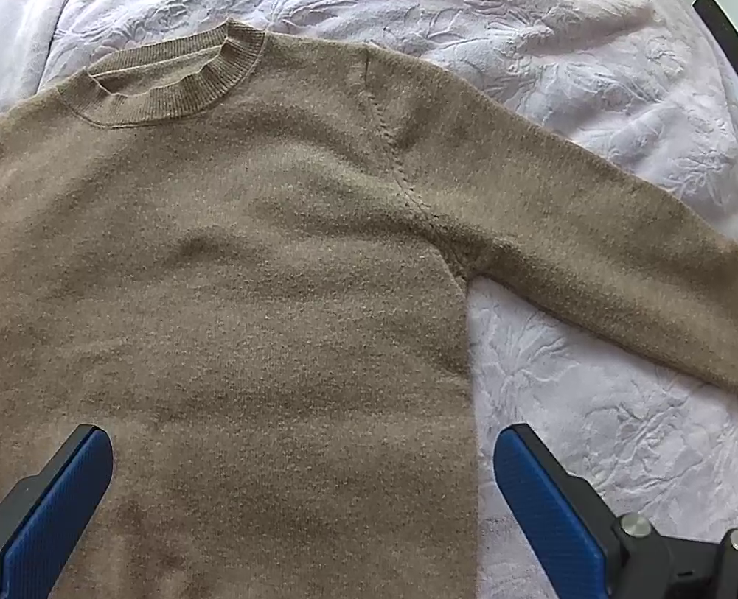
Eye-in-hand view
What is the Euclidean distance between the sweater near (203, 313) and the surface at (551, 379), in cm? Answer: It comes to 22.3 centimetres.
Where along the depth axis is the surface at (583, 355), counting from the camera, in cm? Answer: 27.5 centimetres from the camera.
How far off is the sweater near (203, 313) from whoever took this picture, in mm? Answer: It's roughly 263 millimetres from the lens.
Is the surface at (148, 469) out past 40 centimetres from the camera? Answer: Nope
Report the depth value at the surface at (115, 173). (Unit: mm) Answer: It's roughly 275 millimetres from the lens.
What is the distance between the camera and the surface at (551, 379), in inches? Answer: About 10.7 inches.
